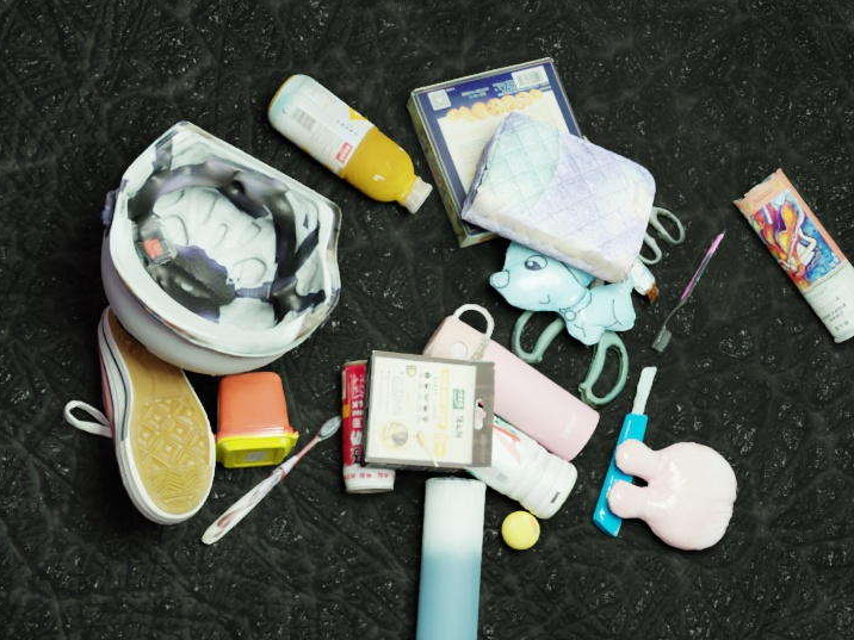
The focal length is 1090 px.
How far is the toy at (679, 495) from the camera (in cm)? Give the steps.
Opposite edges: (606, 495), (737, 495)
Actual size parallel to the image plane ~ 14.6 cm
Size in the image = 737 - 606 = 131 px
Distance = focal length * actual size / size in the image = 1090 * 14.6 / 131 = 121.5 cm
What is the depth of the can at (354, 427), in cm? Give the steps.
Opposite edges: (362, 360), (370, 493)
Actual size parallel to the image plane ~ 13.9 cm
Size in the image = sqrt((370 - 362)**2 + (493 - 360)**2) = 133 px
Distance = focal length * actual size / size in the image = 1090 * 13.9 / 133 = 113.9 cm
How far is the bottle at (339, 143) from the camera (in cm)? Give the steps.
Opposite edges: (276, 91), (424, 202)
Actual size parallel to the image plane ~ 20.0 cm
Size in the image = sqrt((424 - 276)**2 + (202 - 91)**2) = 185 px
Distance = focal length * actual size / size in the image = 1090 * 20.0 / 185 = 117.8 cm
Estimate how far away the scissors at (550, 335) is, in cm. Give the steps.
Opposite edges: (614, 284), (614, 399)
Actual size parallel to the image plane ~ 13.1 cm
Size in the image = 399 - 284 = 115 px
Distance = focal length * actual size / size in the image = 1090 * 13.1 / 115 = 124.2 cm
